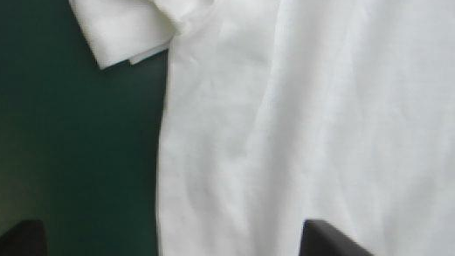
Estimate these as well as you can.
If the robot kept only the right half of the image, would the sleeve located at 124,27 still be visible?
No
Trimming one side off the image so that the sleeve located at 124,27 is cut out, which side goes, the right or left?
Left
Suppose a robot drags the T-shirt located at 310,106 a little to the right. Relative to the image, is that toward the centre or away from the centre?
Away from the centre
